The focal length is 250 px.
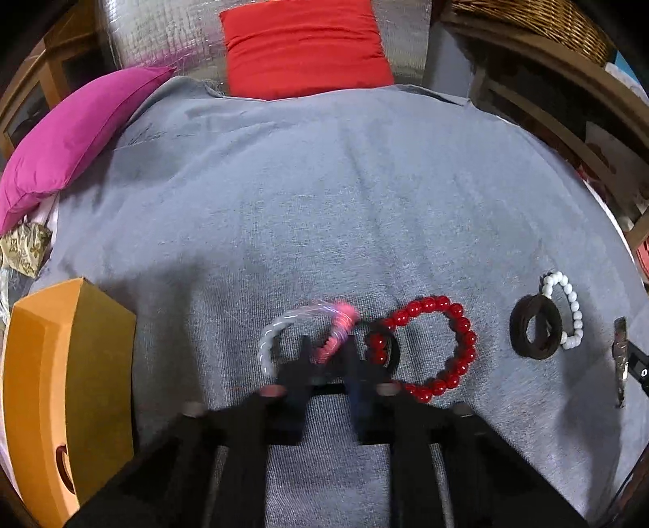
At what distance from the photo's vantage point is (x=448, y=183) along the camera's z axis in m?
0.20

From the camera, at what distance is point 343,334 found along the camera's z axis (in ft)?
0.42

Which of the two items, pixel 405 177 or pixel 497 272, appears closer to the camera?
pixel 497 272

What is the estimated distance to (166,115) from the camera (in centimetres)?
27.5

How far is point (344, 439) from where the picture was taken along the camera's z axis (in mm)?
110

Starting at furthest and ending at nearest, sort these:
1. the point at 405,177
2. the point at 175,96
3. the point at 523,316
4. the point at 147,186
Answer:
the point at 175,96, the point at 147,186, the point at 405,177, the point at 523,316

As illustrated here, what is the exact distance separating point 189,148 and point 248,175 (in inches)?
5.75

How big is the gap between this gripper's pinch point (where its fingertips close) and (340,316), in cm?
1.8

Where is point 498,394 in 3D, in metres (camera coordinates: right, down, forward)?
(0.104, 0.069, 0.110)

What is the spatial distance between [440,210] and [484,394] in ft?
0.47

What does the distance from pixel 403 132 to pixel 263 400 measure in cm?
31.3

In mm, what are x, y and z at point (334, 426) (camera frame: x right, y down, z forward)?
(6, 77, 114)

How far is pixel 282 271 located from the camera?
0.538 ft

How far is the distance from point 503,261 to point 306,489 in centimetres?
20.2

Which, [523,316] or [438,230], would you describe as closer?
[523,316]

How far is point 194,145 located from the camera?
0.28 m

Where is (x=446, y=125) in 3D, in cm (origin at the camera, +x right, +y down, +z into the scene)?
(17.9, -22.4, 28.1)

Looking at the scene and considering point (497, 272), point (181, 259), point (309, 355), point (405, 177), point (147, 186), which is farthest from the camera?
point (147, 186)

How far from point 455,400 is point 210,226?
0.22 m

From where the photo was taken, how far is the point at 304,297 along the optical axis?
15.3 cm

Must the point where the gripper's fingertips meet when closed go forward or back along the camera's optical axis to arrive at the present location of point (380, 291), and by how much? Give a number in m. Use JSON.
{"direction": "forward", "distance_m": 0.020}

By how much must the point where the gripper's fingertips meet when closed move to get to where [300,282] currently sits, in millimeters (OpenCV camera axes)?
(-15, -33, 29)

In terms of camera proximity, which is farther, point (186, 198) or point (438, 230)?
point (186, 198)

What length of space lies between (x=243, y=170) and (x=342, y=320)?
19.4 cm

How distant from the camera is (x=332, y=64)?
1.329 feet

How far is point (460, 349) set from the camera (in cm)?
12.4

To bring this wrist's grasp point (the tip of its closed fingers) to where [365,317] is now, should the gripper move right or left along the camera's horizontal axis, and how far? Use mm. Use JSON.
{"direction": "right", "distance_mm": 25}
